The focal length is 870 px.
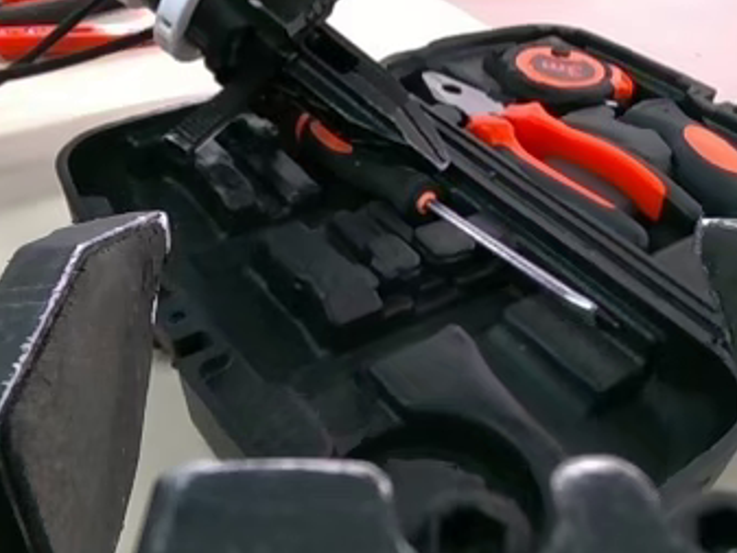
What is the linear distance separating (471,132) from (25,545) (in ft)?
0.996

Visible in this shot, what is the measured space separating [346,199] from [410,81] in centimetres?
9.5

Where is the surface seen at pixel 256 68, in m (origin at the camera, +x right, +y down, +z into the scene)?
(-0.042, -0.080, 0.327)

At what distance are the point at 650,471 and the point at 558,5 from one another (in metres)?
0.429

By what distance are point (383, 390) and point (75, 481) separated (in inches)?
7.17

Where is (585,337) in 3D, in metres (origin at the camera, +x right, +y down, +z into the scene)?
(0.070, 0.019, 0.280)

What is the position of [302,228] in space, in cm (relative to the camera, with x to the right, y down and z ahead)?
(-2.2, -1.7, 30.0)

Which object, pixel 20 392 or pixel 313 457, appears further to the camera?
pixel 313 457

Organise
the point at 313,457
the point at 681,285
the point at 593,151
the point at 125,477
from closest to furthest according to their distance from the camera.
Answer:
the point at 125,477 < the point at 313,457 < the point at 681,285 < the point at 593,151

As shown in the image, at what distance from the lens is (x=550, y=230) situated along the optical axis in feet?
0.972

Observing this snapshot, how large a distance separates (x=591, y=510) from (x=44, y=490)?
4.0cm

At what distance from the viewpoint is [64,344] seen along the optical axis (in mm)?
69

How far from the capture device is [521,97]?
39.3 cm

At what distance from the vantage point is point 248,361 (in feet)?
0.882

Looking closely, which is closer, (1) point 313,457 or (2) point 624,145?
(1) point 313,457

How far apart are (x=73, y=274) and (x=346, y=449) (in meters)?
0.172

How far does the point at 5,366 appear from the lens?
0.208ft

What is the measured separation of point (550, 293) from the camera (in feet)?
0.960

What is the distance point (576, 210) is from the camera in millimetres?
301

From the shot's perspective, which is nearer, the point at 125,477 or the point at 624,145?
the point at 125,477

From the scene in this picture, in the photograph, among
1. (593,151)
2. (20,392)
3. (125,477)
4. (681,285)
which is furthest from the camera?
(593,151)

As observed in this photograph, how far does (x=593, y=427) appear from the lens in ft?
0.838

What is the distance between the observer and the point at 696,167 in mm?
343
